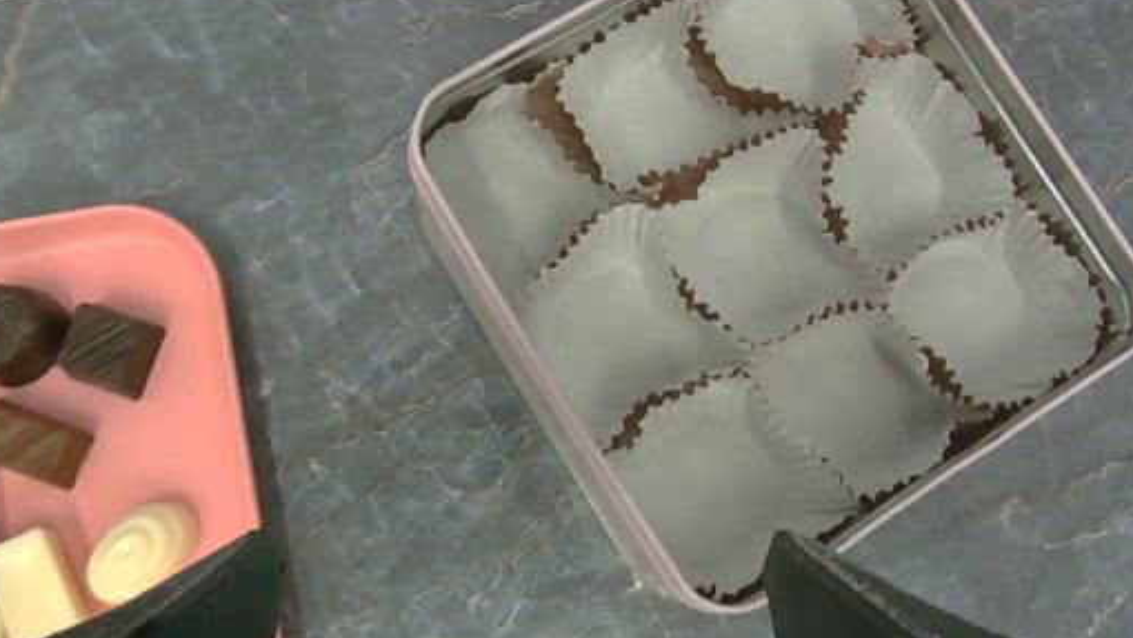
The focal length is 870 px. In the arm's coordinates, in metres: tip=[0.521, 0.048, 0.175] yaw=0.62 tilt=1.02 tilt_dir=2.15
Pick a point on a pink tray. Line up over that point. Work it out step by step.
Pink tray: at (174, 443)
Going straight down, the gripper lands at: (495, 563)
Offset right in the image ≈ -0.110 m
Offset up in the image ≈ 0.040 m
Image right, in the arm's axes = (cos(yaw), sin(yaw)) = (cos(0.62), sin(0.62)) = (0.814, 0.581)
Image up, in the arm's axes = (-sin(yaw), cos(yaw)) = (-0.581, 0.814)
Move = offset right × image right + offset up × image up = -0.110 × (0.814, 0.581) + 0.040 × (-0.581, 0.814) = (-0.113, -0.031) m
Goal = tip + move = (0.521, 0.048) + (-0.113, -0.031) = (0.408, 0.017) m
Length of the move = √((-0.113)² + (-0.031)²) = 0.117 m
Lined up before the move (within 0.02 m)? 0.117 ≥ 0.02, so no
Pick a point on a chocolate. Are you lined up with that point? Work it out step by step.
Chocolate: at (12, 436)
Going straight down, the gripper lands at: (495, 563)
Offset right in the image ≈ -0.156 m
Offset up in the image ≈ 0.040 m
Image right, in the arm's axes = (cos(yaw), sin(yaw)) = (cos(0.62), sin(0.62)) = (0.814, 0.581)
Image up, in the arm's axes = (-sin(yaw), cos(yaw)) = (-0.581, 0.814)
Move = offset right × image right + offset up × image up = -0.156 × (0.814, 0.581) + 0.040 × (-0.581, 0.814) = (-0.150, -0.058) m
Goal = tip + move = (0.521, 0.048) + (-0.150, -0.058) = (0.371, -0.010) m
Length of the move = √((-0.150)² + (-0.058)²) = 0.161 m
Lined up (within 0.02 m)? 0.161 ≥ 0.02, so no
